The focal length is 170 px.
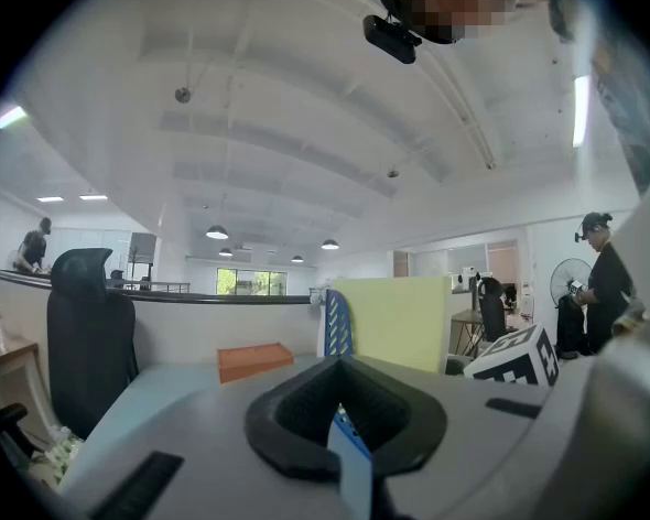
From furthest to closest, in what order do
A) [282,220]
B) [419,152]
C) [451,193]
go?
[282,220] → [451,193] → [419,152]

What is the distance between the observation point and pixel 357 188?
162.70 inches

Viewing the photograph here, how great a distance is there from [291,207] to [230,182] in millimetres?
1847

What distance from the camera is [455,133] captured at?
1.912 meters

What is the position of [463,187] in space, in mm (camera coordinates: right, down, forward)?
(2827, -1550, 2681)

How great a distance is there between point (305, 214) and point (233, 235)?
9.876 ft

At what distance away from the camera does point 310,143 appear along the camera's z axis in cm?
283.7

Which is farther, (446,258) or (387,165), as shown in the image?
(446,258)

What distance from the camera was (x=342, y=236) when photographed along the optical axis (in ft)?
19.644

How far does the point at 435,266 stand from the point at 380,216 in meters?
2.451

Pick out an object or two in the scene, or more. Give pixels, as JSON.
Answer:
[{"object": "holder", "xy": [334, 326]}, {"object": "folder", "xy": [393, 322]}]

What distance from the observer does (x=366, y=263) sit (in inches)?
203.87

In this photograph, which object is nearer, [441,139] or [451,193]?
[441,139]

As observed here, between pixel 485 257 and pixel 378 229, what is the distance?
3.250 m

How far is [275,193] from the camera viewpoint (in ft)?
13.631

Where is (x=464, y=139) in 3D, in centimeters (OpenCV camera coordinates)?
(229.4, -209.2, 193.3)

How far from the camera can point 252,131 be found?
8.190 ft

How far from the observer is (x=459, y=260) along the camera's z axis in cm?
416.5
